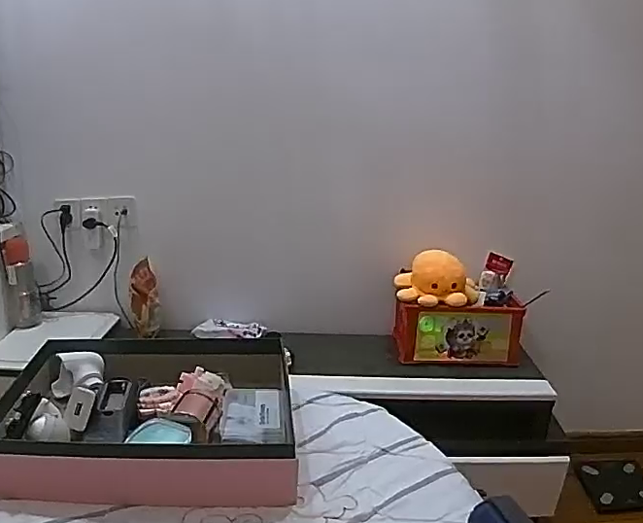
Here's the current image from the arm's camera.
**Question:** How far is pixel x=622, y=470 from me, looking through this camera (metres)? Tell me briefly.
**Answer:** 1.68 meters.

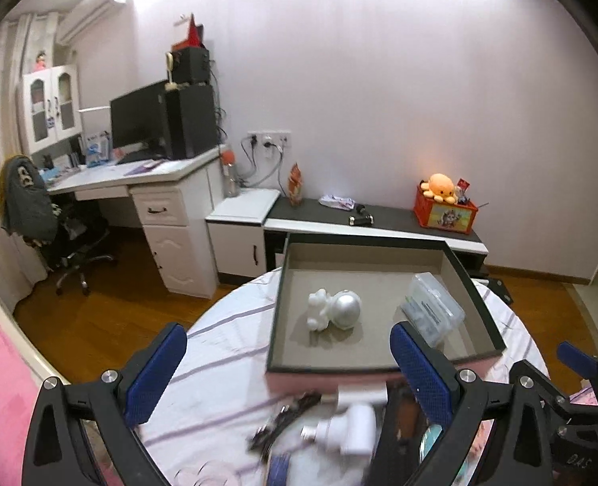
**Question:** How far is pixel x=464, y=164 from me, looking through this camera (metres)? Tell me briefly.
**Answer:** 1.15 meters.

